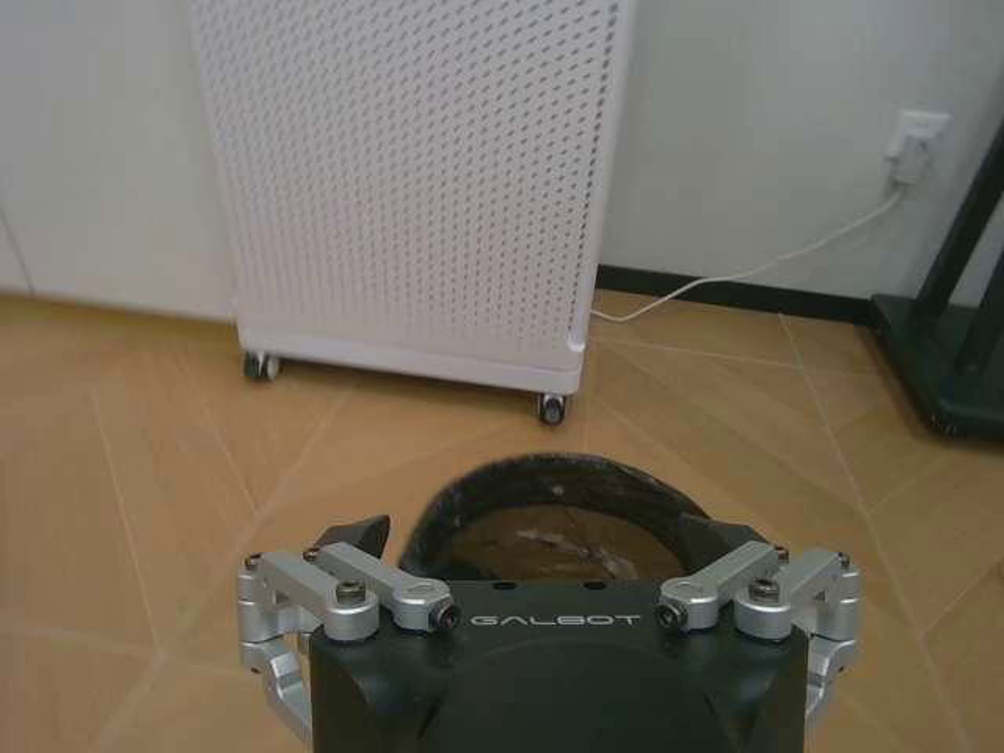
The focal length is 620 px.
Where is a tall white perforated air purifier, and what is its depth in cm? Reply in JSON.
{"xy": [413, 149], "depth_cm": 80.6}
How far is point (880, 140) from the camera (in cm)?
117.9
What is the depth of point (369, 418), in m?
1.00
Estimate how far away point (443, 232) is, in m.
0.86
